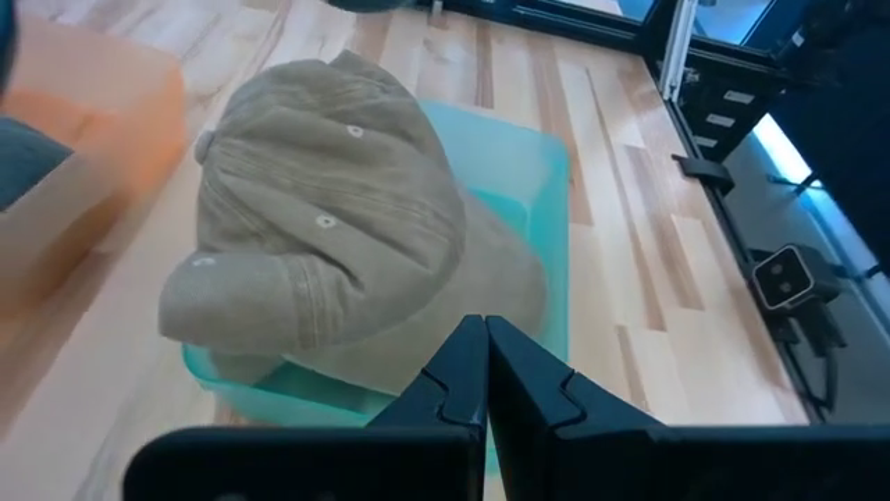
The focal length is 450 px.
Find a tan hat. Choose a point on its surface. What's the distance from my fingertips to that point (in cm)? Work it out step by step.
Where the fingertips would meet: pixel (490, 333), depth ≈ 11.0 cm
Tan hat: pixel (353, 252), depth ≈ 20.1 cm
Forward = object depth - fingertip depth = 20.1 - 11.0 = 9.1 cm
Right of the fingertips ≈ -5.2 cm
Down from the fingertips ≈ -2.0 cm
Total distance = sqrt(forward^2 + right^2 + down^2) = sqrt(9.1^2 + (-5.2)^2 + (-2.0)^2) = 10.7 cm
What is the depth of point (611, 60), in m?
0.63
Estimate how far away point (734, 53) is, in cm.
68.9
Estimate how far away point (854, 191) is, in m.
2.02
